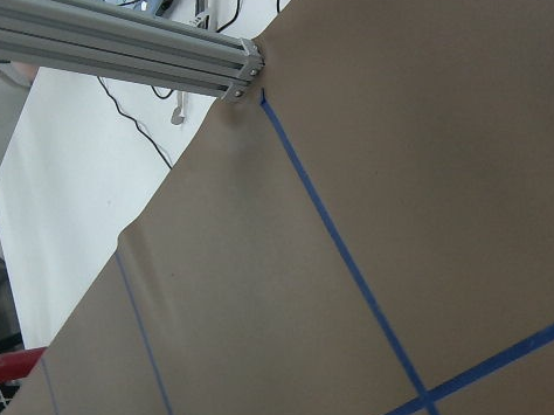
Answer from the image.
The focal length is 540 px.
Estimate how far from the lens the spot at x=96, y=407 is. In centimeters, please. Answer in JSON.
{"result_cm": 92.2}
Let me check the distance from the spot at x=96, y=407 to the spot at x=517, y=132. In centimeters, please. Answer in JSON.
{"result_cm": 81.8}
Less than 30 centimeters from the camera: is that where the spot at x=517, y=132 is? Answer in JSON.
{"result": false}
